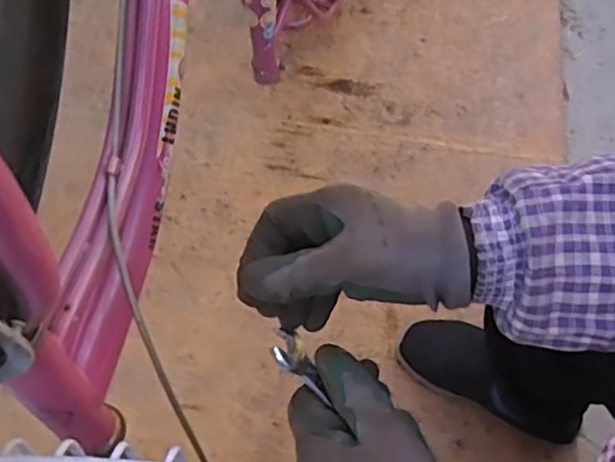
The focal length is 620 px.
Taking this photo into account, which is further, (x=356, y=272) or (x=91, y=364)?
(x=91, y=364)

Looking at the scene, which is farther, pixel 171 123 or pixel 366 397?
pixel 171 123

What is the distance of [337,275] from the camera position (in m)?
0.363

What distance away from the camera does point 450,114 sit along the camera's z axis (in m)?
1.054

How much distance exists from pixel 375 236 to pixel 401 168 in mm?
667

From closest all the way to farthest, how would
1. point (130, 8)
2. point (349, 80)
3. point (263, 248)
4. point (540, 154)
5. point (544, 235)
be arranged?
point (544, 235)
point (263, 248)
point (130, 8)
point (540, 154)
point (349, 80)

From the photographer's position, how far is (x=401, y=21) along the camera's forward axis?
3.747ft

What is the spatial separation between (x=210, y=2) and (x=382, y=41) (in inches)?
13.63

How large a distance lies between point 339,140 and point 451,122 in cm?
19.9

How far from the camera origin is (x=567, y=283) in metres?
0.357

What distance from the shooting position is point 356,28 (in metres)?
1.145

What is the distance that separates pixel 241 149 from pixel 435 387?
48.9 centimetres

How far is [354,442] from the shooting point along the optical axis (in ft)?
1.233

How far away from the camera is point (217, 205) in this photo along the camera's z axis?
0.998m

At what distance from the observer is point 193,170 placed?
102.8cm

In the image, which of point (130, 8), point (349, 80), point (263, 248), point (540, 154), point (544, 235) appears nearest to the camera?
point (544, 235)

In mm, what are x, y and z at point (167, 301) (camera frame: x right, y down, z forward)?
(-197, 98, 934)

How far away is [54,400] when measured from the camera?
41.2 cm

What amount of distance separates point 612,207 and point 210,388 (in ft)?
2.137

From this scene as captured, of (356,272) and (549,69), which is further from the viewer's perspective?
(549,69)

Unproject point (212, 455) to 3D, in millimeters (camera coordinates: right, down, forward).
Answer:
(-118, 285, 845)

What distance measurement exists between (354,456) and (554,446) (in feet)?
1.794

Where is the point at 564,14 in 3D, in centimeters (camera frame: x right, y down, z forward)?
(52.2, -44.0, 117.3)
